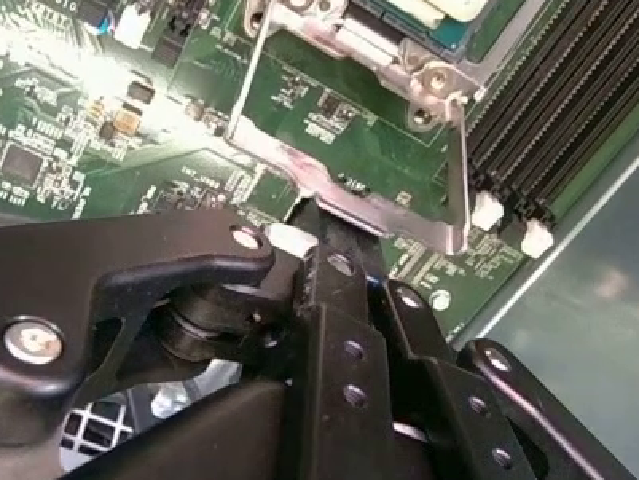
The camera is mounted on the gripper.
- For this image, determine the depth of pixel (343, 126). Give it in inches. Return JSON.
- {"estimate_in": 7.7}
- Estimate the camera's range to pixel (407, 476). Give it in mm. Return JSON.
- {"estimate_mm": 83}
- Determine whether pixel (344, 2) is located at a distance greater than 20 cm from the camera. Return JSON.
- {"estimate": false}
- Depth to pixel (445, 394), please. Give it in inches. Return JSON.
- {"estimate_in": 3.7}
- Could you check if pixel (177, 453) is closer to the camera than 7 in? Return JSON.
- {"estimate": true}
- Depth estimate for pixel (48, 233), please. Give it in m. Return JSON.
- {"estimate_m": 0.086}
